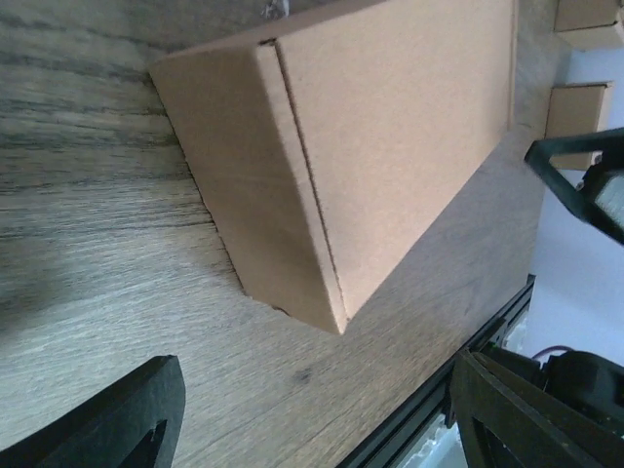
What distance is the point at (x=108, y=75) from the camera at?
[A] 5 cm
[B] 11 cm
B
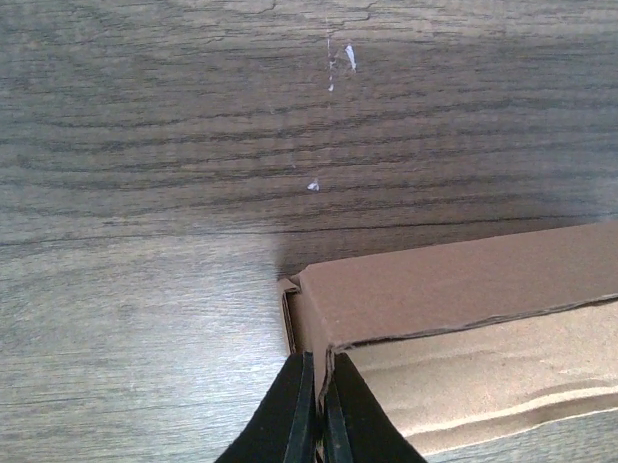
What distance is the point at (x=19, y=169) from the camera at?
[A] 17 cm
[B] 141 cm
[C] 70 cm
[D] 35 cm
A
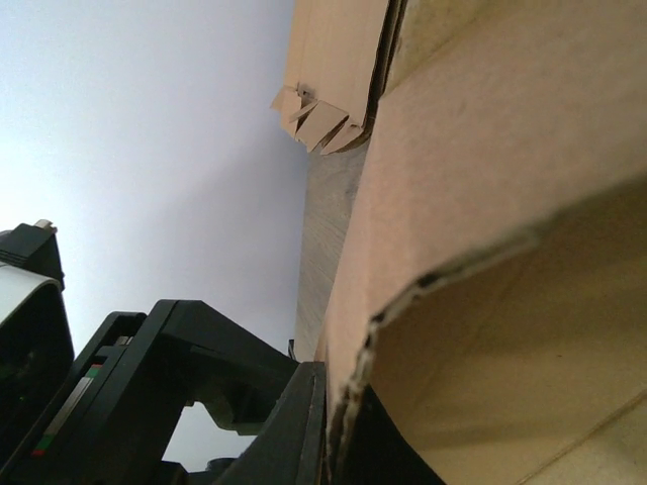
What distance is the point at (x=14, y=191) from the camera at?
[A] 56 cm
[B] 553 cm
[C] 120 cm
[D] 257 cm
A
